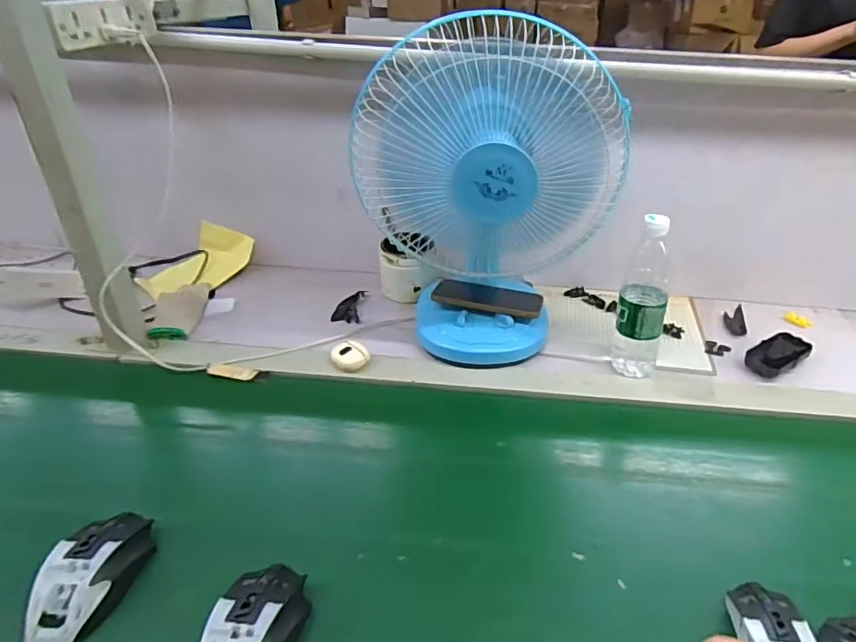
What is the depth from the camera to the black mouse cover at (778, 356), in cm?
78.0
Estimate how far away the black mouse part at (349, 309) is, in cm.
87.3
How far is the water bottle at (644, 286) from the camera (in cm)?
73.2
